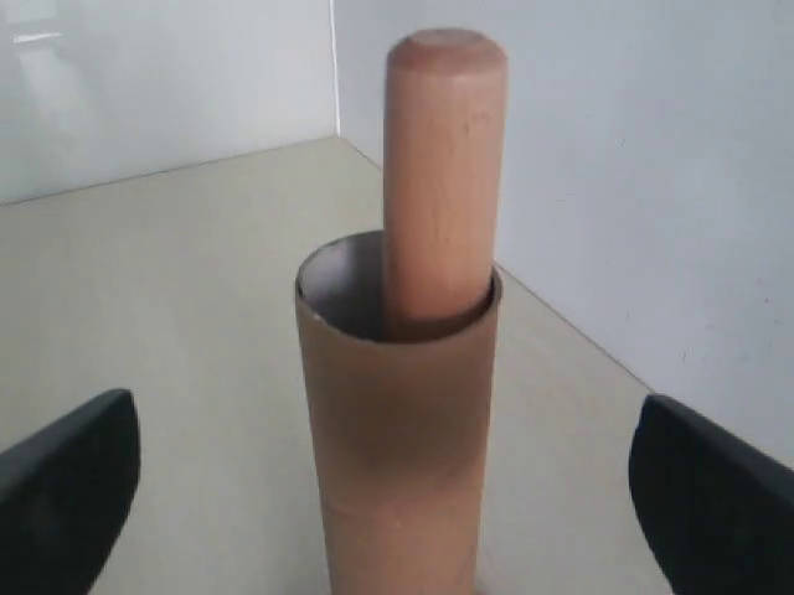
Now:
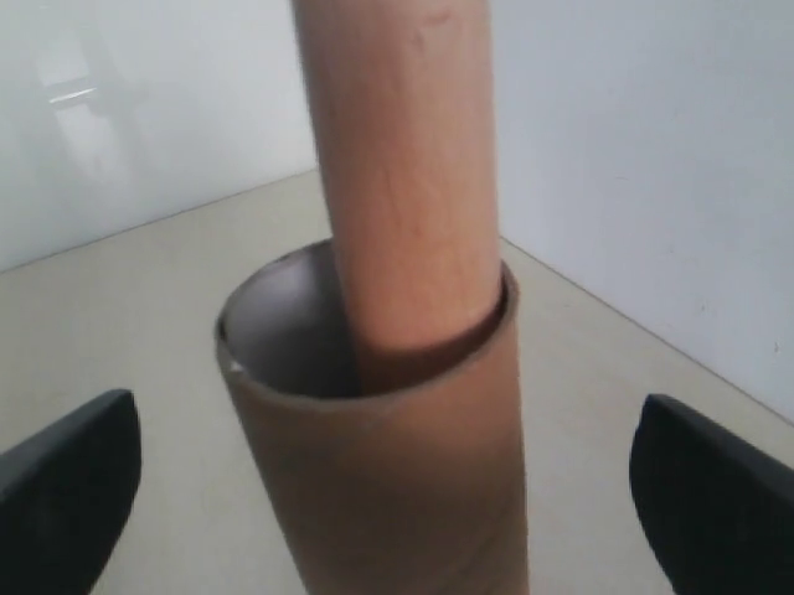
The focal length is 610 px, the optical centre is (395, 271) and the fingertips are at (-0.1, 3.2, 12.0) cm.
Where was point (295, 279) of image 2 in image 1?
[342, 259]
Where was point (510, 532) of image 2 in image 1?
[477, 456]
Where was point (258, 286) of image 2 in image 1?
[318, 261]
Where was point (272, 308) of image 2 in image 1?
[326, 277]
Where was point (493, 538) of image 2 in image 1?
[468, 456]
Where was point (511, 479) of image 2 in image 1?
[483, 416]
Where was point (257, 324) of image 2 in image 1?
[317, 287]
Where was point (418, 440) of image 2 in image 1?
[434, 377]
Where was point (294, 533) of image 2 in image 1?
[332, 437]
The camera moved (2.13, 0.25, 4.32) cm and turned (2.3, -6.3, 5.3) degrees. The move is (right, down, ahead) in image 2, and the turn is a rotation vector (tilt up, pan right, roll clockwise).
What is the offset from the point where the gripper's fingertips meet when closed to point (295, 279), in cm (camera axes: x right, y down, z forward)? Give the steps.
Same point in image 1: (342, 259)
Lens distortion: small
With the camera's turn undone = (342, 259) rotated by (-2.3, 6.3, -5.3) degrees = (409, 285)
Parallax in x = 409 − 295 = 114 px
Pixels from centre = 409 − 395 = 14 px
Depth = (focal length × move right − pixels from centre × move ahead) / parallax = (610 × 2.13 − 14 × 4.32) / 114 = (1299.3 − 60.48) / 114 = 1238.82 / 114 = 10.9 cm
Right of the camera = (x − centre x) × depth / focal length = (295 − 395) × 10.9 / 610 = -1.8 cm
Down from the camera = (y − centre y) × depth / focal length = (279 − 271) × 10.9 / 610 = 0.1 cm
From the fingertips = (right, down, depth) − fingertips = (-1.8, 0.1, 10.9) − (-0.1, 3.2, 12.0) = (-1.7, -3.1, -1.1) cm
If I closed now, would that point be between the fingertips? no
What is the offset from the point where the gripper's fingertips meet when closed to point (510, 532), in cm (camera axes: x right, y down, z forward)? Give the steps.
Same point in image 1: (477, 456)
Lens distortion: small
With the camera's turn undone = (477, 456) rotated by (-2.3, 6.3, -5.3) degrees = (567, 476)
Parallax in x = 567 − 510 = 57 px
Pixels from centre = 567 − 395 = 172 px
Depth = (focal length × move right − pixels from centre × move ahead) / parallax = (610 × 2.13 − 172 × 4.32) / 57 = (1299.3 − 743.04) / 57 = 556.26 / 57 = 9.8 cm
Right of the camera = (x − centre x) × depth / focal length = (510 − 395) × 9.8 / 610 = 1.8 cm
Down from the camera = (y − centre y) × depth / focal length = (532 − 271) × 9.8 / 610 = 4.2 cm
From the fingertips = (right, down, depth) − fingertips = (1.8, 4.2, 9.8) − (-0.1, 3.2, 12.0) = (1.9, 1.0, -2.2) cm
If I closed now, would that point be between the fingertips? yes
